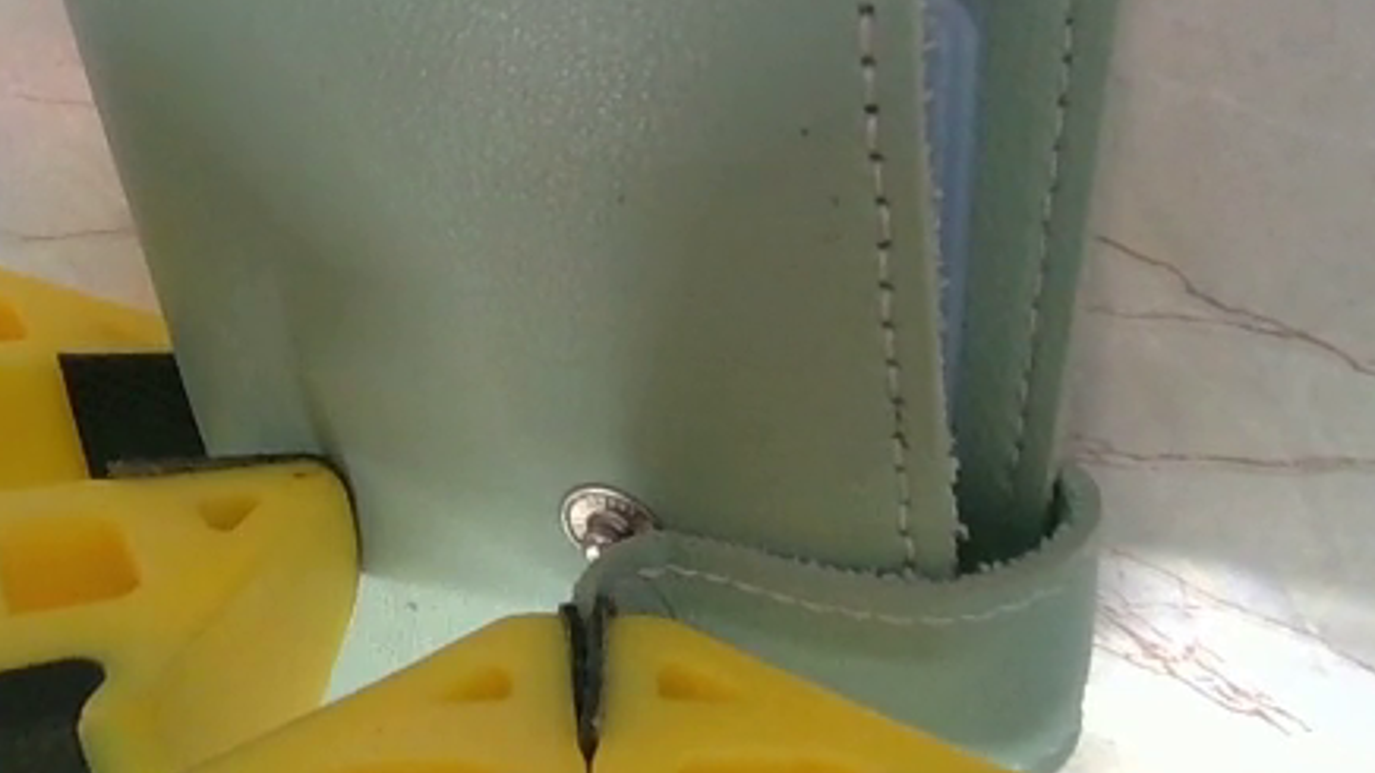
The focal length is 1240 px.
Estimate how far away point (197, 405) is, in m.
0.119
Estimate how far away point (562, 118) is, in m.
0.082
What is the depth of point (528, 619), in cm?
8.7
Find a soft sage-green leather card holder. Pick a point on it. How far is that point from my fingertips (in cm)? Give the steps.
Where the fingertips would meet: pixel (588, 686), depth ≈ 9.3 cm
Soft sage-green leather card holder: pixel (531, 168), depth ≈ 8.5 cm
Forward = object depth - fingertip depth = 8.5 - 9.3 = -0.8 cm
Right of the fingertips ≈ -0.4 cm
Down from the fingertips ≈ -3.9 cm
Total distance = √(forward² + right² + down²) = √((-0.8)² + (-0.4)² + (-3.9)²) = 4.0 cm
